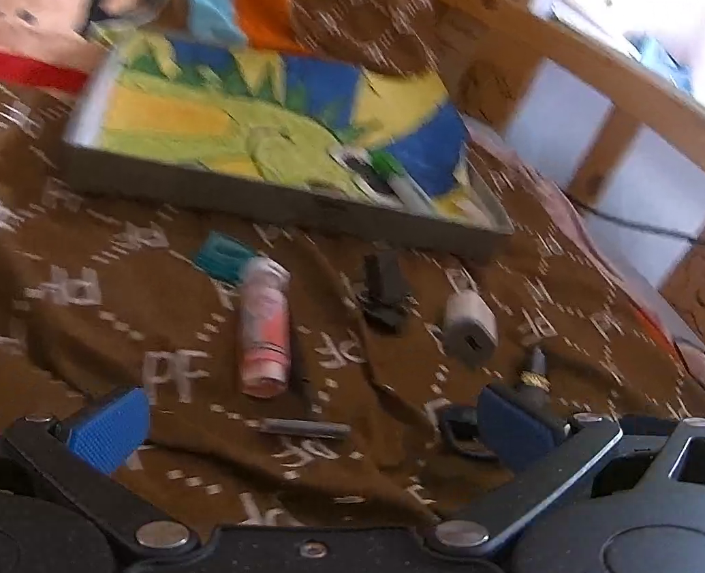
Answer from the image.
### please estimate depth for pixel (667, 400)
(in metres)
0.368 metres.

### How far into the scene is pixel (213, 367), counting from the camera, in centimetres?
24.3 centimetres.

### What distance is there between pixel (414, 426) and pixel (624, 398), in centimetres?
20.1 centimetres.

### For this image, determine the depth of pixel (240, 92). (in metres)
0.493 metres.

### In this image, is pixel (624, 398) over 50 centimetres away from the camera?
No.

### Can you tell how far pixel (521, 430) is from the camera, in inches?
4.3 inches.

